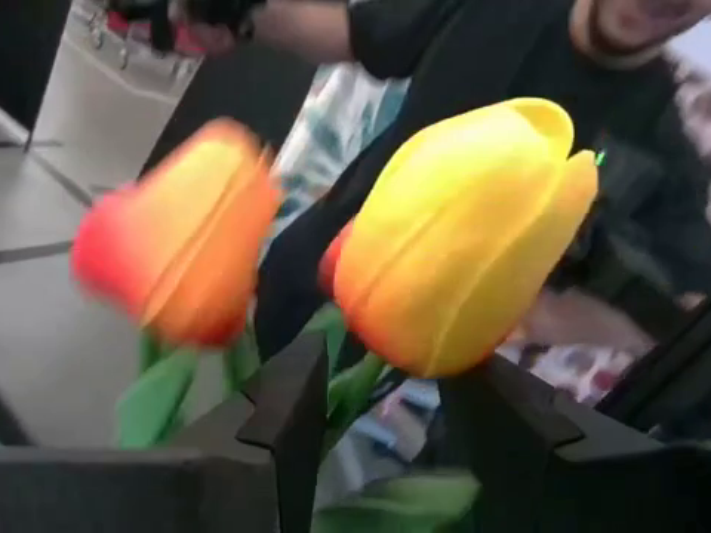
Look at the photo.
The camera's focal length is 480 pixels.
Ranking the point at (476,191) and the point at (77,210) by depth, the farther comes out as the point at (77,210).
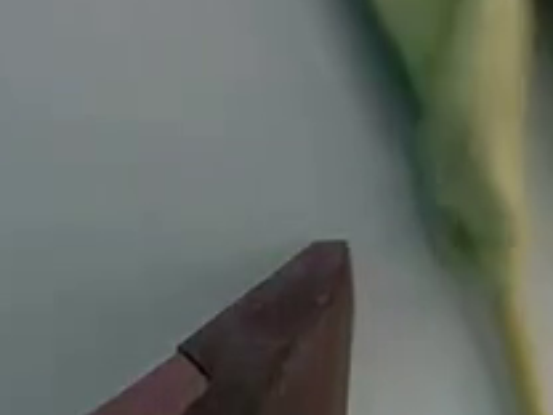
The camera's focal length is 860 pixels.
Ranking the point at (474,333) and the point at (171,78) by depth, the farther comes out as the point at (474,333).
